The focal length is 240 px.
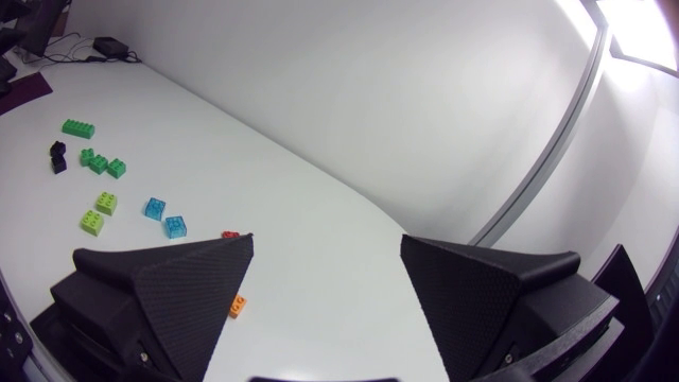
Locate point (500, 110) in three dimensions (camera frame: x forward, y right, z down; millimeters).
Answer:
(686, 608, -244)

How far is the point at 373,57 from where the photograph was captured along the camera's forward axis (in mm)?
694

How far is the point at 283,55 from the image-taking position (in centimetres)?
72.7

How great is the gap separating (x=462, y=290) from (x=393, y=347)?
43.5 cm

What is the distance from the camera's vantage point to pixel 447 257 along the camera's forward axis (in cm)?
7.7

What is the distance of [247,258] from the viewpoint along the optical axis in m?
0.110

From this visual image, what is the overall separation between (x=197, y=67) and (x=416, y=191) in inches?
38.35

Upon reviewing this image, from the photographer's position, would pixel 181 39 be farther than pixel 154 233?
Yes

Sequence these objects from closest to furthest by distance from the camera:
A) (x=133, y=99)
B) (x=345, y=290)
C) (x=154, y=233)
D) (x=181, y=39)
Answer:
(x=154, y=233) < (x=345, y=290) < (x=133, y=99) < (x=181, y=39)

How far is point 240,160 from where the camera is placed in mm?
632

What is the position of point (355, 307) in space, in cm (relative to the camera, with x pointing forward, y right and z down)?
(43.0, 5.1, 25.4)

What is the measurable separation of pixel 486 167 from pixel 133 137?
112.5 centimetres

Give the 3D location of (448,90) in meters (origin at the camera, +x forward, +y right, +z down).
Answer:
(0.698, 0.391, -0.293)

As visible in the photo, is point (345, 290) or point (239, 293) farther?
point (345, 290)

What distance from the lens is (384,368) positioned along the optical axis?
326 mm

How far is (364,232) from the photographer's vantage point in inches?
26.53

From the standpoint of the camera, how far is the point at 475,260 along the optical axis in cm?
6.1

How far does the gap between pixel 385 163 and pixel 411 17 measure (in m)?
0.517

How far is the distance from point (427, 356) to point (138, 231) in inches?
23.79

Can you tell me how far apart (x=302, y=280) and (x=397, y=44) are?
715 millimetres

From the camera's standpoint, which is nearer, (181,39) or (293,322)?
(293,322)

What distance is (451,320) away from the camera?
0.224ft

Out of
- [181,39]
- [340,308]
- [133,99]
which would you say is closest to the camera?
[340,308]
